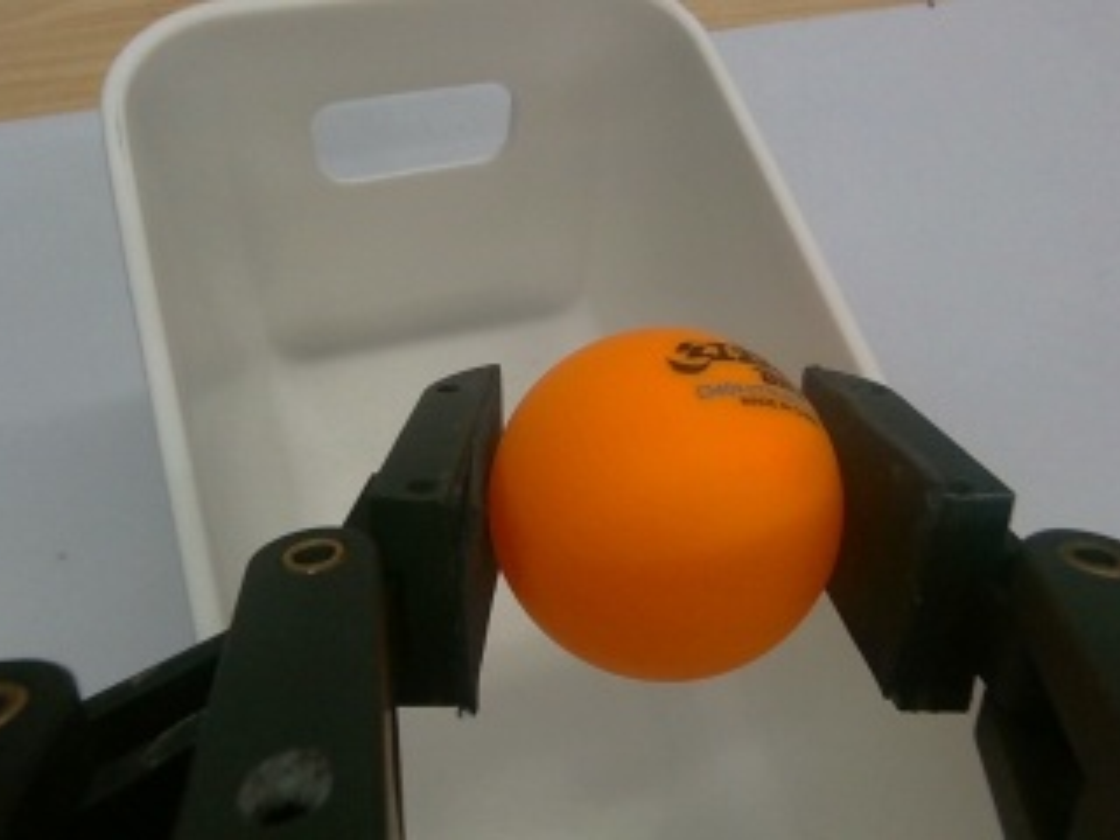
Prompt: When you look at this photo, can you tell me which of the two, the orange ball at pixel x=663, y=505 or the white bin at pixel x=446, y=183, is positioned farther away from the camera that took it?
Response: white bin

